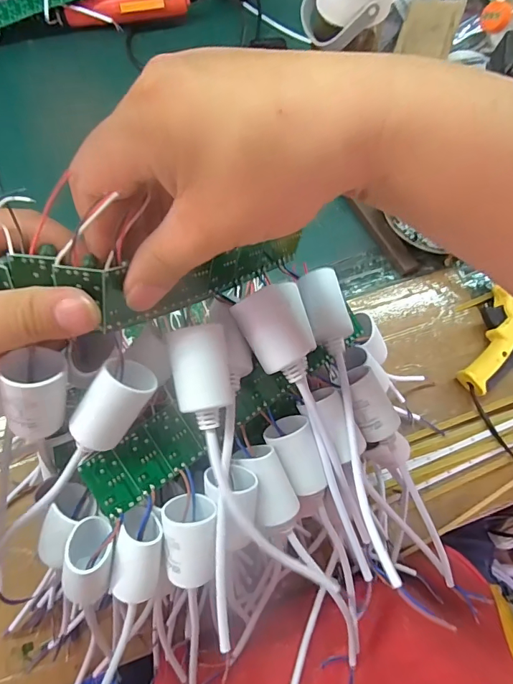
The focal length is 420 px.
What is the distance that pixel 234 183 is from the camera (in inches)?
5.85

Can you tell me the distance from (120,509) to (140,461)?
0.027 metres

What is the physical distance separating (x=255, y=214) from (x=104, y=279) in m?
0.074

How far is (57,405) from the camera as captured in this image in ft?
0.679

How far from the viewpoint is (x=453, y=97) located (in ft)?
0.470

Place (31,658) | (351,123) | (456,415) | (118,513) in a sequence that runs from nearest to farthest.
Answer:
(351,123)
(118,513)
(31,658)
(456,415)

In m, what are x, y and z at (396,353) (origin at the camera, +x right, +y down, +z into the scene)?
(0.156, 0.013, 0.484)

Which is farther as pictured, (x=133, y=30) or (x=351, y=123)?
(x=133, y=30)

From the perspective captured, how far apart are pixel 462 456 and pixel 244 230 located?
0.386 metres

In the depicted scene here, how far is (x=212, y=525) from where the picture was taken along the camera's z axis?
22.5cm

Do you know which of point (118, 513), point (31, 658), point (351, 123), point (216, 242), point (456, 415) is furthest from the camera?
point (456, 415)

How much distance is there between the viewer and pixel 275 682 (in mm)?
303

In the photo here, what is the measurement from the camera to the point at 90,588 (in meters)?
0.226

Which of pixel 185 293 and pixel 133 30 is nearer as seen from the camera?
pixel 185 293

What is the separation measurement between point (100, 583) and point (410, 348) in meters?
0.385

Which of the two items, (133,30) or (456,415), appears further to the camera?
(133,30)

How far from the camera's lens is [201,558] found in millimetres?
224

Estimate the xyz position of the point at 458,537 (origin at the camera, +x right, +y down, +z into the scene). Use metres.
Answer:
(0.249, 0.242, 0.536)

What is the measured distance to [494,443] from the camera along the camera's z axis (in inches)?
17.46

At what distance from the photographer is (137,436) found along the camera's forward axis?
0.775 feet

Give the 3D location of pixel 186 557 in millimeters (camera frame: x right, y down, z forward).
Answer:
(-37, 114, 223)

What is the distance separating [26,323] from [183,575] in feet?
0.506

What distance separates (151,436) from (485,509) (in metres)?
0.372
